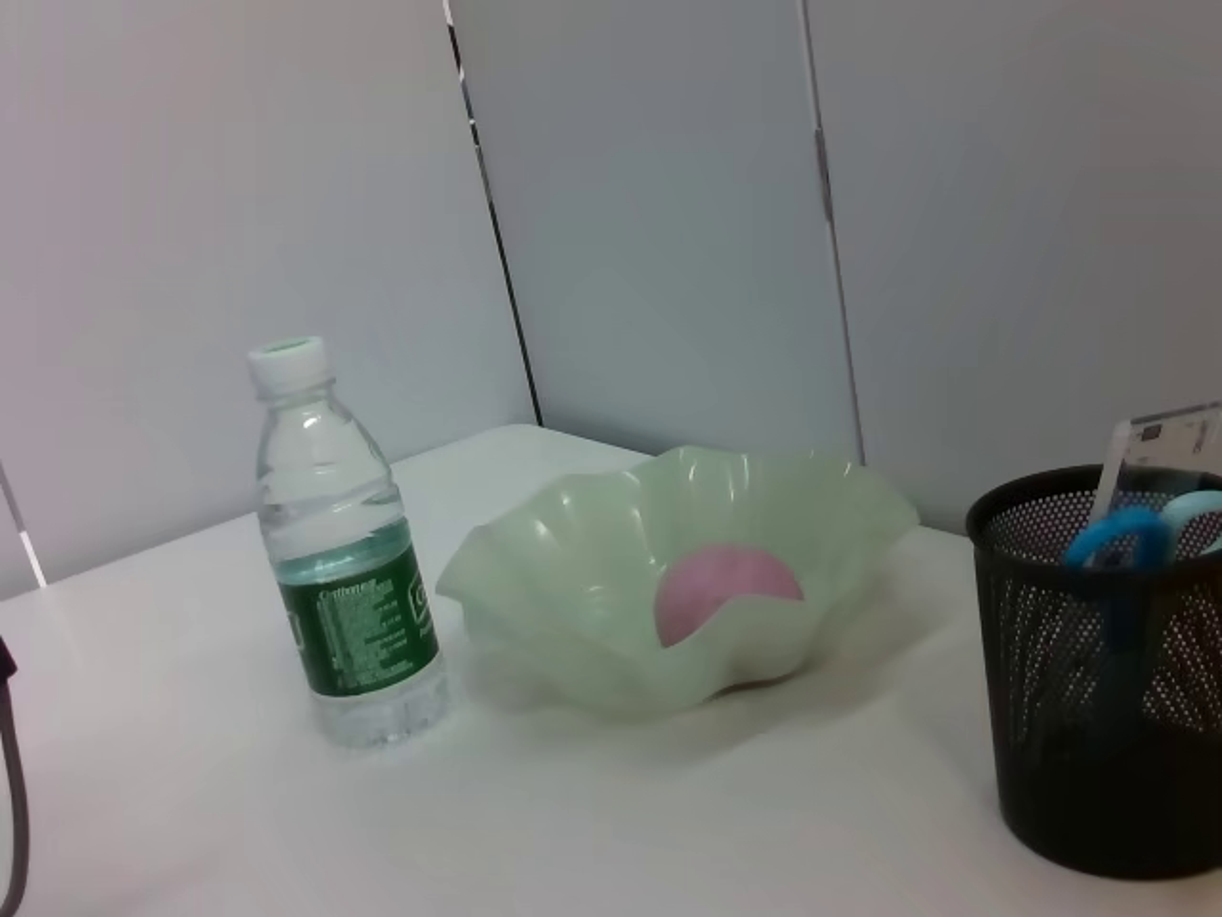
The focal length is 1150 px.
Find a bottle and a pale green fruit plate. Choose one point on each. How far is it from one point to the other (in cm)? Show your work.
Bottle: pixel (333, 524), depth ≈ 48.0 cm
Pale green fruit plate: pixel (554, 583), depth ≈ 58.4 cm
Gap in the image plane ≈ 9.3 cm
Depth gap = 58.4 − 48.0 = 10.4 cm
Straight-line distance = √(gap in the image plane² + depth gap²) = √(9.3² + 10.4²) = 14.0 cm
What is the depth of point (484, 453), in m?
0.914
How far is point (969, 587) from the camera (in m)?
0.544
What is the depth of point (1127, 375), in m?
0.495
